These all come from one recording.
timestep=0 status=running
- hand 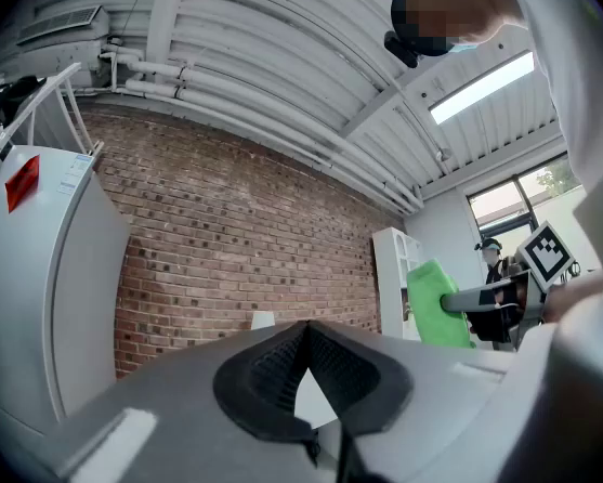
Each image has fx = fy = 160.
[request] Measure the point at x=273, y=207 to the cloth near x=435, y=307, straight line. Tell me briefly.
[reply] roughly 126 cm
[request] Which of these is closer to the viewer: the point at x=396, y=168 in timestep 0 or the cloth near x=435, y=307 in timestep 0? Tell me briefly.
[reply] The cloth near x=435, y=307 in timestep 0 is in front.
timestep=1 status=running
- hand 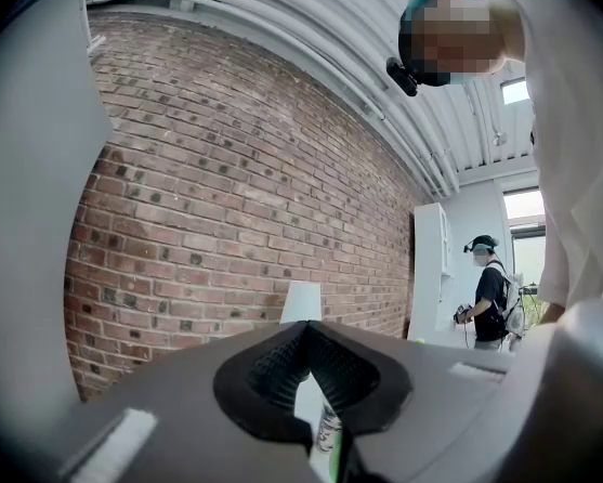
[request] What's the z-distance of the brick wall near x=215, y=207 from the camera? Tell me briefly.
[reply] About 56 cm.
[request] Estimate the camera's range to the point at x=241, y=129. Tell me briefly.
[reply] Close to 63 cm.
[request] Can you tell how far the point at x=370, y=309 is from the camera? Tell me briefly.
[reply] The depth is 103 cm.
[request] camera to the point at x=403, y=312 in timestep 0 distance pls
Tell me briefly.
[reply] The depth is 140 cm.
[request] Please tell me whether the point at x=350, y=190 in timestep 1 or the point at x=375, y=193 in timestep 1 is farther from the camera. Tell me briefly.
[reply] I'd go with the point at x=375, y=193 in timestep 1.
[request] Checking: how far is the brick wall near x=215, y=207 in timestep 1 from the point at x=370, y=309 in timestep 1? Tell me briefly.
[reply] Roughly 110 cm.
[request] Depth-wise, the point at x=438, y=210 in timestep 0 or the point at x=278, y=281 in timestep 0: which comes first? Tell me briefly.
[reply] The closer one is the point at x=278, y=281 in timestep 0.
